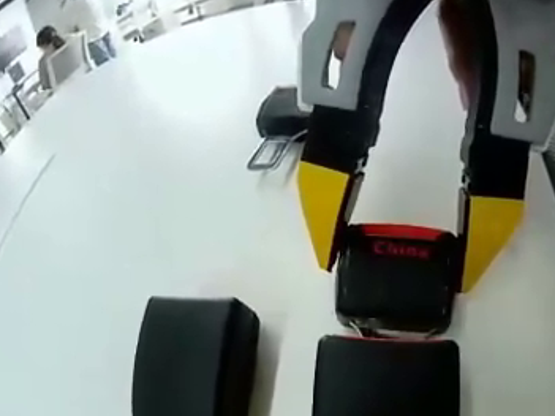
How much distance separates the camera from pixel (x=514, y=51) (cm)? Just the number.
8.6
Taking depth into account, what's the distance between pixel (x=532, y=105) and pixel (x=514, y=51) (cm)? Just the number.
2.1
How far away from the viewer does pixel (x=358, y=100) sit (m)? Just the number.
0.114
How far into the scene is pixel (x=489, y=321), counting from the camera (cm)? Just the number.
11.9
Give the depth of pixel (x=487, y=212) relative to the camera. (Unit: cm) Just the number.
10.6
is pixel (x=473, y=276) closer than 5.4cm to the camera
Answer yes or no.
no
